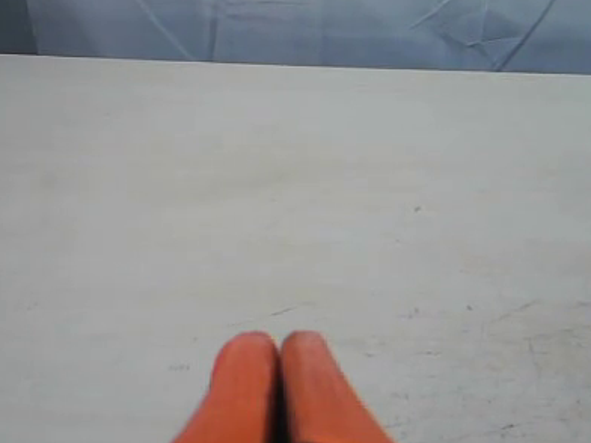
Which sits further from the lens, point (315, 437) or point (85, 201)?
point (85, 201)
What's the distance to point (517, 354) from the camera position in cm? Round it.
38
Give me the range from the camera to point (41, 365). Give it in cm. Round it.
36
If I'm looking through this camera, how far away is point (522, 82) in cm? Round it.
66
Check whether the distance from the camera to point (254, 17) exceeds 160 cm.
No
